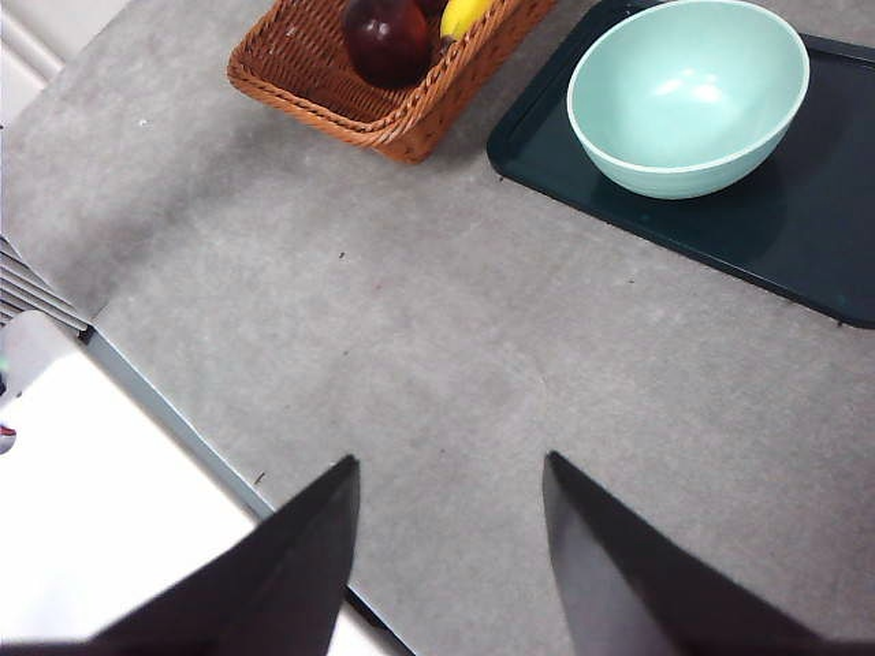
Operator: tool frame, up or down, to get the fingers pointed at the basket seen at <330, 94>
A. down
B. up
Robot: B. up
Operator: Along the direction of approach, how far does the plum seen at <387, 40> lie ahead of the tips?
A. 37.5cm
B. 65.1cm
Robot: A. 37.5cm
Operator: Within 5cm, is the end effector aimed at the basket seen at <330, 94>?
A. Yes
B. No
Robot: B. No
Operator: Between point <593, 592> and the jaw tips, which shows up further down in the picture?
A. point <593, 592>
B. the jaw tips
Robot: A. point <593, 592>
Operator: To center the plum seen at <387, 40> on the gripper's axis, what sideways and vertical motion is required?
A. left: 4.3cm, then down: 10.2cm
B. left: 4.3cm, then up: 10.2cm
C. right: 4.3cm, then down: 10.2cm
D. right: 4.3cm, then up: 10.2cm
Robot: B. left: 4.3cm, then up: 10.2cm
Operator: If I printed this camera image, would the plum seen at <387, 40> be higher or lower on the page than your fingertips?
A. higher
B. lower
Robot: A. higher
